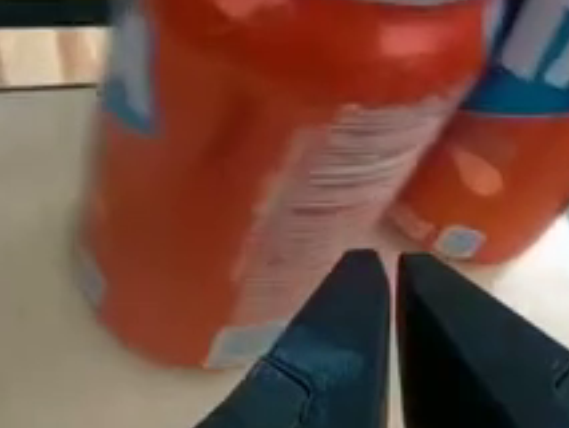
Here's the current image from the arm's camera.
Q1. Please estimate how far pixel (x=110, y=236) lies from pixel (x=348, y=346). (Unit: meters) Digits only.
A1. 0.113

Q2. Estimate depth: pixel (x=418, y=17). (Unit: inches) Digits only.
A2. 5.1

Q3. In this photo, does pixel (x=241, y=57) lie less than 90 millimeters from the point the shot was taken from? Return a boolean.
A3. False

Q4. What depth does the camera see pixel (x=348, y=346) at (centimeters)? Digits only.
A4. 7.9

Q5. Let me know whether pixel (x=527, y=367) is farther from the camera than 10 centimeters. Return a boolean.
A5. False

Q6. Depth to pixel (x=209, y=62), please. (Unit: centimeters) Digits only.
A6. 13.2

